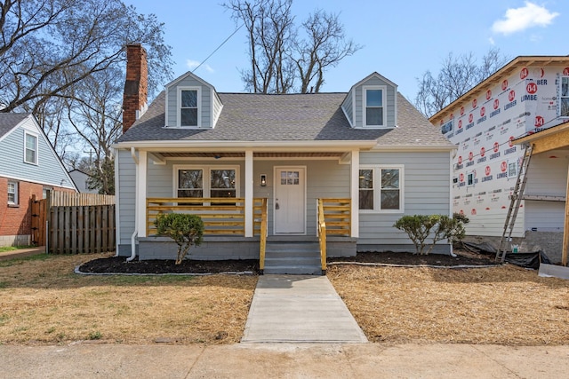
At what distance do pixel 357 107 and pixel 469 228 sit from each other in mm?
6356

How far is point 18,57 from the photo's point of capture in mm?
22219

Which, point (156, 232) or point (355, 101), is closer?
point (156, 232)

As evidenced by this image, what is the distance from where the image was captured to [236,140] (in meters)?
9.72

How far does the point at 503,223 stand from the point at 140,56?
38.2 ft

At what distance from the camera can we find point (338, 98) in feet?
44.1

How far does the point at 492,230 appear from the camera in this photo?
1269 centimetres

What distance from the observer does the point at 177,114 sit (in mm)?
11156

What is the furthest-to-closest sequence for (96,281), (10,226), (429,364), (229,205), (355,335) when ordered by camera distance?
1. (10,226)
2. (229,205)
3. (96,281)
4. (355,335)
5. (429,364)

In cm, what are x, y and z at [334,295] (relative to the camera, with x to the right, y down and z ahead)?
(81, 171, 665)

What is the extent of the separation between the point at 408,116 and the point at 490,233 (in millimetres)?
4499

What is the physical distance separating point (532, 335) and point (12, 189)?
17797 mm

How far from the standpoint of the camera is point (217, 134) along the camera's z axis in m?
10.6

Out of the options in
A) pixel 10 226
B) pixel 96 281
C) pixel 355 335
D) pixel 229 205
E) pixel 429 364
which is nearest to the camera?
pixel 429 364

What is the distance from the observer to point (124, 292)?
22.2ft

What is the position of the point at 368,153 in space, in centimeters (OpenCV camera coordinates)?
(225, -98, 1102)

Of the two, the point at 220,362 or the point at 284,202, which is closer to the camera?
the point at 220,362

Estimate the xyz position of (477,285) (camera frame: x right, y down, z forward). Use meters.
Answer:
(3.50, 1.74, 7.46)

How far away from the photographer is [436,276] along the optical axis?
26.9ft

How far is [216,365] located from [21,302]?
13.1ft

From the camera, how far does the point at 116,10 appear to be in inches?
926

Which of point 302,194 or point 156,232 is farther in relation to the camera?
point 302,194

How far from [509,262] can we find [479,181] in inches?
161
